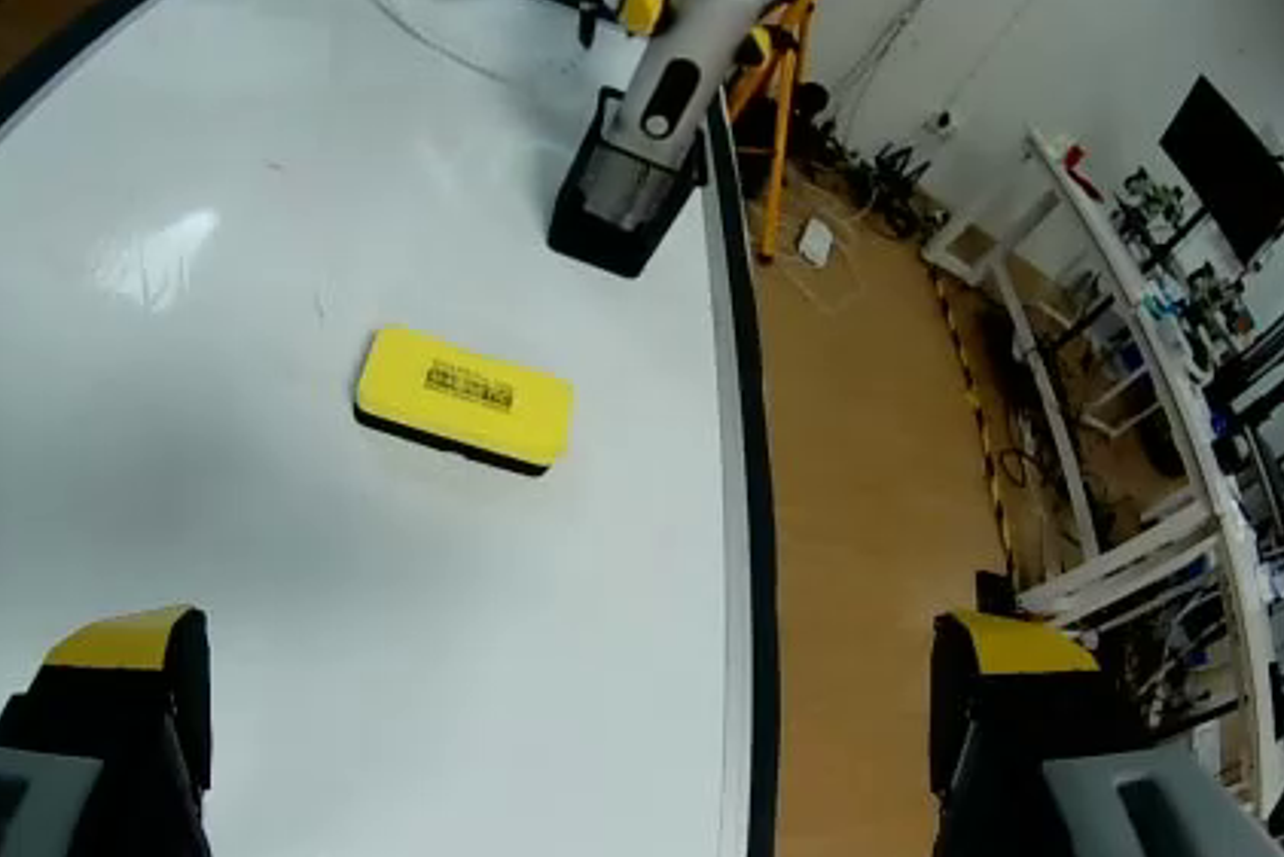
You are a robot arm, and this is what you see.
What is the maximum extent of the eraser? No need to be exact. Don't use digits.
twelve centimetres
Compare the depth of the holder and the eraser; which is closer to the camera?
the eraser
